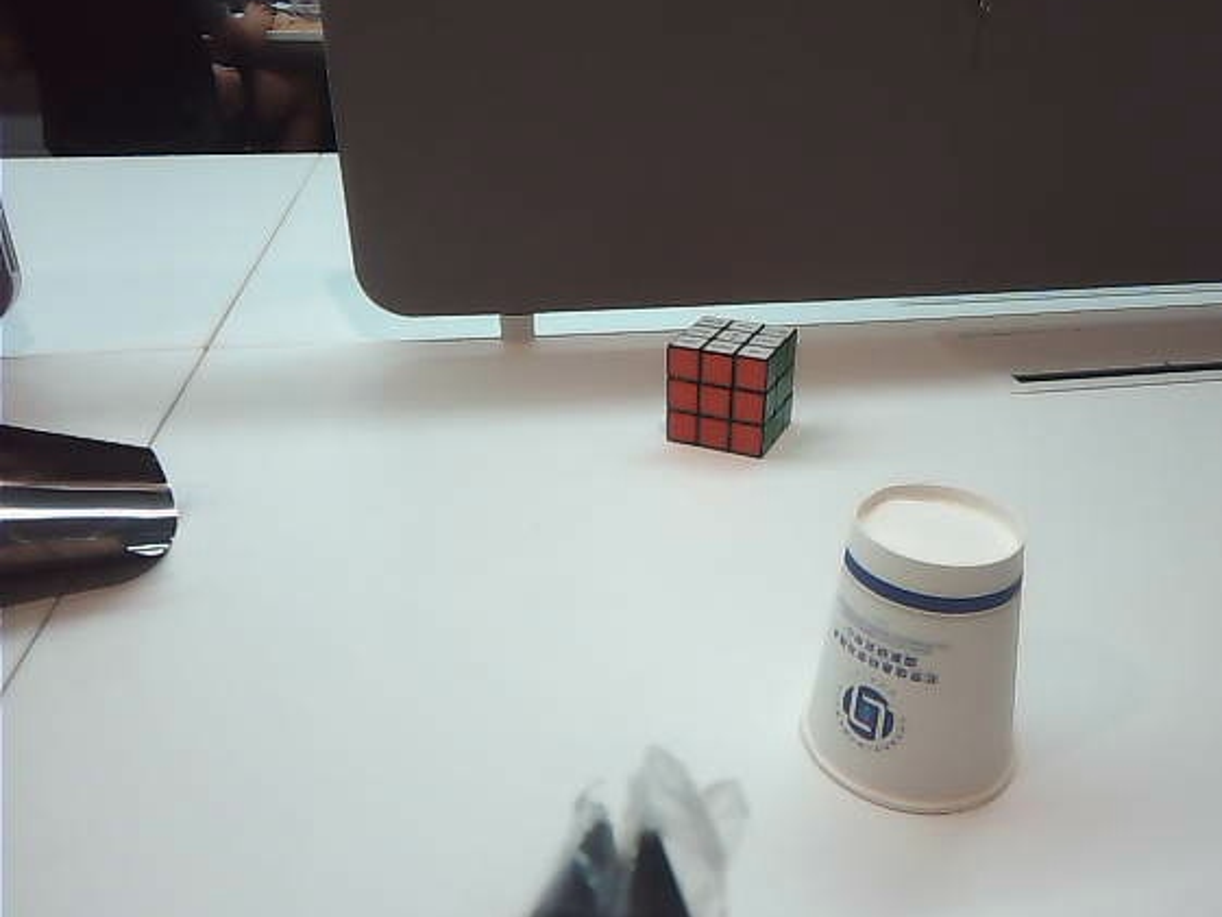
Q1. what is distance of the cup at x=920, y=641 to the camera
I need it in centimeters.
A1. Somewhere near 29.1 centimeters.

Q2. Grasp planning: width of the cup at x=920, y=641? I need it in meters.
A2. 0.059 meters or so.

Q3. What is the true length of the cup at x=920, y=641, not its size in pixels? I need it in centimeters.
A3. About 10.2 centimeters.

